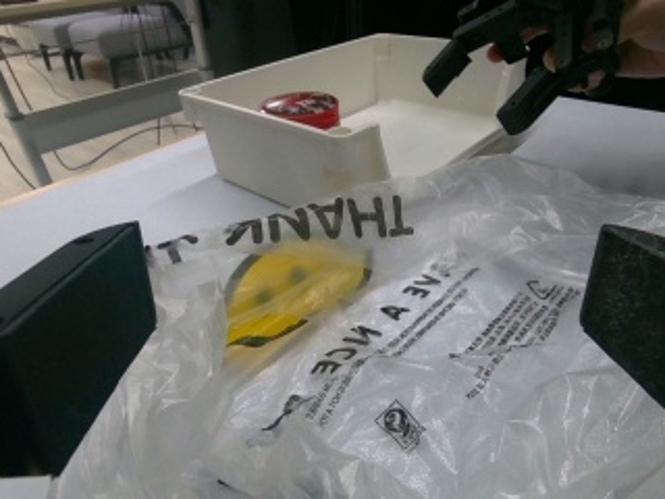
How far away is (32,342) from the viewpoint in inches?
2.50

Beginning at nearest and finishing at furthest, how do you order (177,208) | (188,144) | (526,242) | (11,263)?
(526,242)
(11,263)
(177,208)
(188,144)

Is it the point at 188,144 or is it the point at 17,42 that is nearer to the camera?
the point at 188,144

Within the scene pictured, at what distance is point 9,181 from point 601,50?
223.4 centimetres

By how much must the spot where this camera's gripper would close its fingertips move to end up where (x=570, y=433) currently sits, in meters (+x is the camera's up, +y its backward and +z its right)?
(-0.055, -0.027, 0.063)

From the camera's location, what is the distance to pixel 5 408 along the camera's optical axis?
0.062 metres

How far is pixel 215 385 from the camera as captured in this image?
5.82 inches

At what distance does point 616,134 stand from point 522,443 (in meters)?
0.446

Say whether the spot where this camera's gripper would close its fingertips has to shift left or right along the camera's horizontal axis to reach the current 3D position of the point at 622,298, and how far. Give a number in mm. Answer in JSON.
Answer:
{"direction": "right", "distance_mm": 42}

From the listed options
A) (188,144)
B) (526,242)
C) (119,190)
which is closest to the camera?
(526,242)

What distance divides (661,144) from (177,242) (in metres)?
0.469

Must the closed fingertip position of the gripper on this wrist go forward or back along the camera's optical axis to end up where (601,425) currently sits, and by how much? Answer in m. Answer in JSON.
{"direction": "forward", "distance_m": 0.028}

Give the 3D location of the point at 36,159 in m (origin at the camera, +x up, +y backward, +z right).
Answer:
(0.284, -1.416, -0.930)

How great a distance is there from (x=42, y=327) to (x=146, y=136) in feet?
8.276

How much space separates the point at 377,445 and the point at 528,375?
79 mm

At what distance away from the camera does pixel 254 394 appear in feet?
0.724

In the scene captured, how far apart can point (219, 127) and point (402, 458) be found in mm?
292

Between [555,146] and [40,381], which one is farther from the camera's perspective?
[555,146]

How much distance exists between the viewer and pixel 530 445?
0.136 metres

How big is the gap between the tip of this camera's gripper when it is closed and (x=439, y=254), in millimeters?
197

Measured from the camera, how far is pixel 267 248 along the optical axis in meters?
0.257

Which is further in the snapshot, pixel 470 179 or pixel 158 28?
pixel 158 28

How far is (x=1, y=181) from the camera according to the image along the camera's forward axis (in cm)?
189.7

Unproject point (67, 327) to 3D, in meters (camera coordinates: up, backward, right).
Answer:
(-0.012, -0.071, -0.042)

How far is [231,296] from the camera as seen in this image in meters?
0.252

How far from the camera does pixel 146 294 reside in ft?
0.309

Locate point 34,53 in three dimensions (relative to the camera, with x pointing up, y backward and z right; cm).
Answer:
(129.6, -297.1, -196.6)
